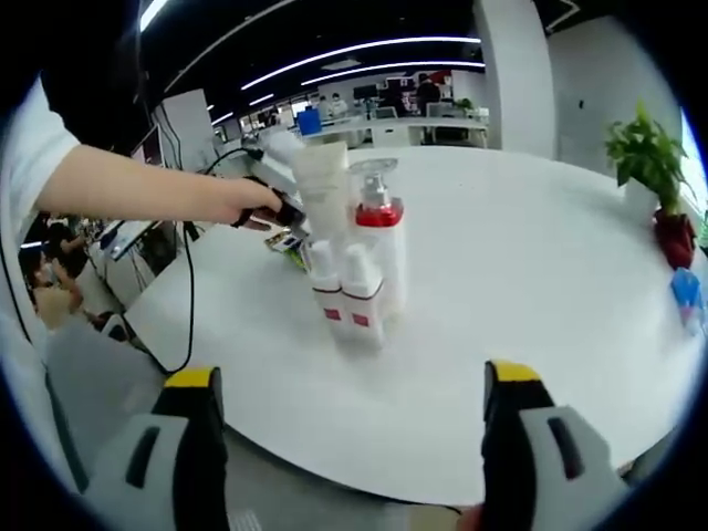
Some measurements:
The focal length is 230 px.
Which sits closer to the camera, pixel (180, 322) or pixel (499, 91), in this frame?
(A) pixel (180, 322) (B) pixel (499, 91)

A

Distance of pixel (454, 170) relative to pixel (529, 237)?
(A) 2 in (B) 15 in (C) 4 in (D) 7 in

B

What's the depth of pixel (340, 458) in this frame?
(A) 3 in (B) 2 in (C) 6 in (D) 10 in

C

Is pixel (352, 436) less than 5 in away from where the picture was taken?
(A) Yes (B) No

B

nearer the camera? pixel (544, 290) or pixel (454, 170)
(A) pixel (454, 170) (B) pixel (544, 290)

B

